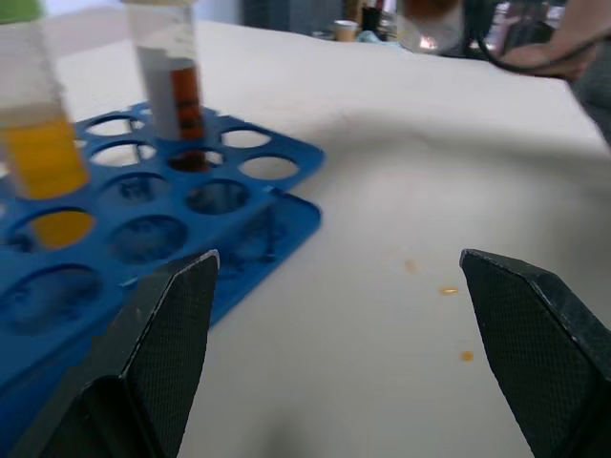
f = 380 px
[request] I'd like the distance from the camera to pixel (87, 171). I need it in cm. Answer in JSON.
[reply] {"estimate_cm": 17.4}
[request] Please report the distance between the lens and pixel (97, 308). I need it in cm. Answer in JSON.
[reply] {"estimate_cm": 11.5}
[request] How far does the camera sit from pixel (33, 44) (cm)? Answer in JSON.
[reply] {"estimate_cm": 13.3}
